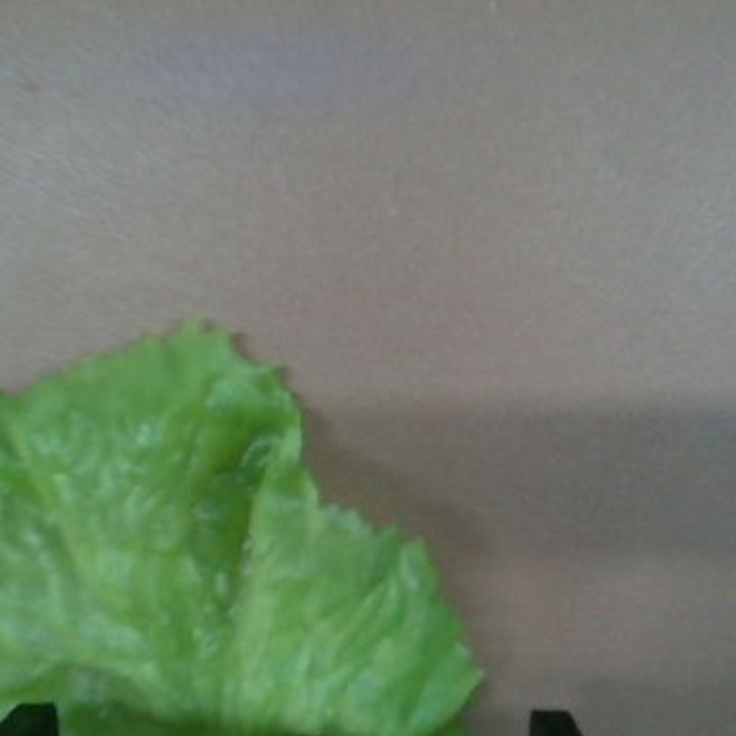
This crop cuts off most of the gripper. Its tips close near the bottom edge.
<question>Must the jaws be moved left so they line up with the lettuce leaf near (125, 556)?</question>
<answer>yes</answer>
